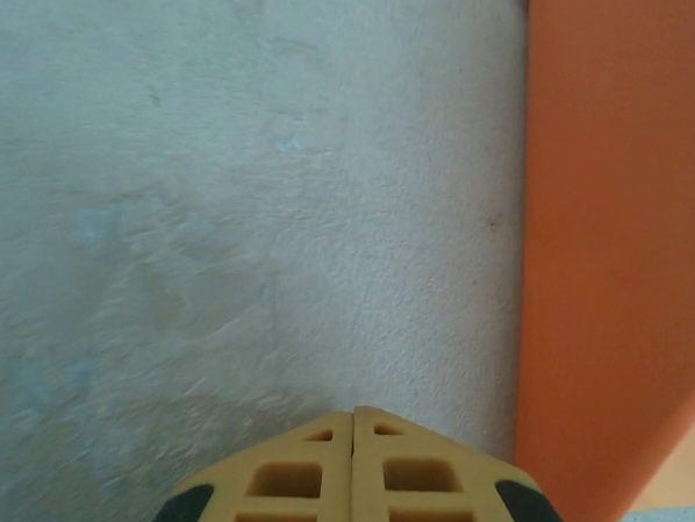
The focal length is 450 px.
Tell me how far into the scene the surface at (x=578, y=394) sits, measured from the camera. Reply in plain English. It's about 96 mm away.
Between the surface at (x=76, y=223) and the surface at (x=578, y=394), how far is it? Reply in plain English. roughly 109 mm
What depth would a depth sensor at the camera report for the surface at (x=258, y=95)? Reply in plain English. 103 mm or so.
